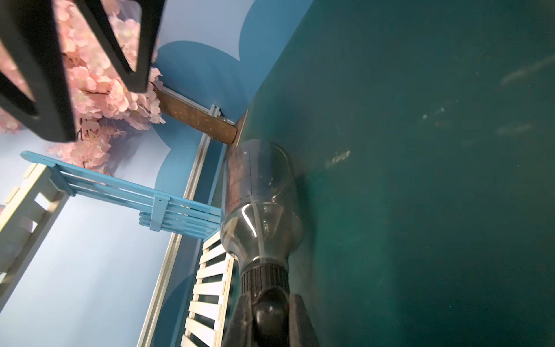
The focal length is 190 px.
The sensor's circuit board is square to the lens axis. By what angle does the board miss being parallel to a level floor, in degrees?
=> 63°.
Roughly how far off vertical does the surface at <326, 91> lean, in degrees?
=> 90°.
